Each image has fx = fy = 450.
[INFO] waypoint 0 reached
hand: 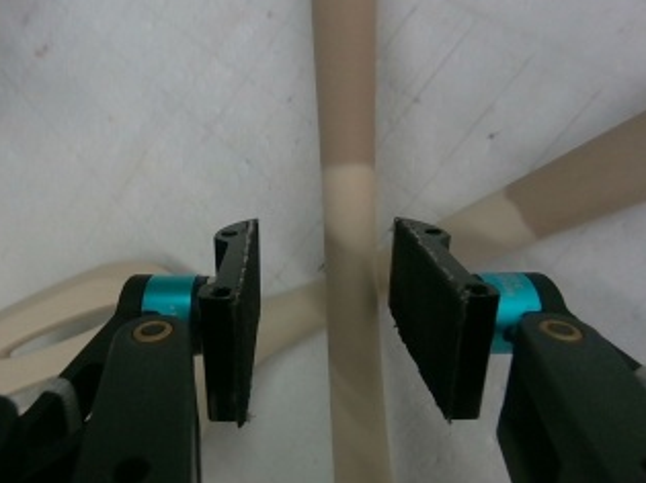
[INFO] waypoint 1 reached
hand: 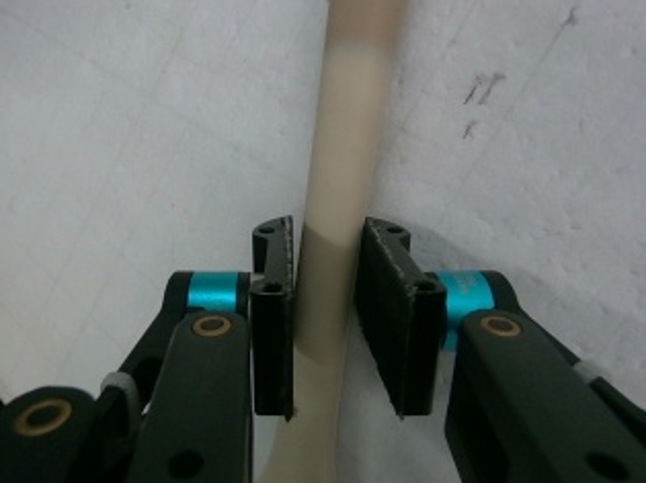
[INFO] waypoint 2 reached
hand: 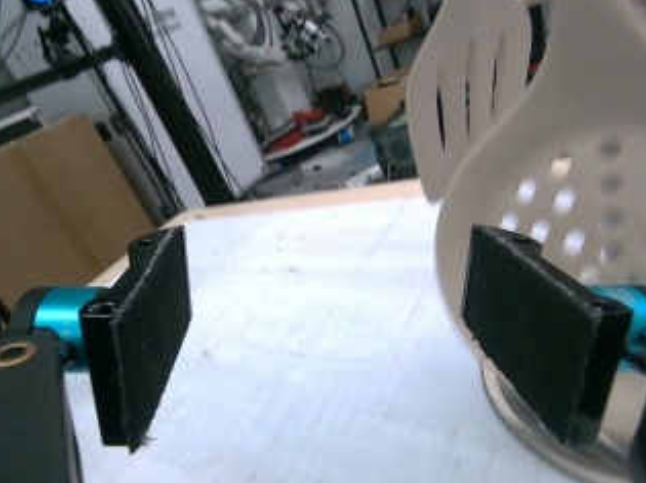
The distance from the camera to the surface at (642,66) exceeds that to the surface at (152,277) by 78 mm.
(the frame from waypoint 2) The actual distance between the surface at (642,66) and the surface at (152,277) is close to 171 mm.
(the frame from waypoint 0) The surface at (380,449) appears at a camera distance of 120 mm.
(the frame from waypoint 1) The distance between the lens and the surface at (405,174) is 107 mm.
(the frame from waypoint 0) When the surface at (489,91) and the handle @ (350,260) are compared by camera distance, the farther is the surface at (489,91).
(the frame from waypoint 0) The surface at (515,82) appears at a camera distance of 129 mm.
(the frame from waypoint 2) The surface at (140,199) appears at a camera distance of 2234 mm.
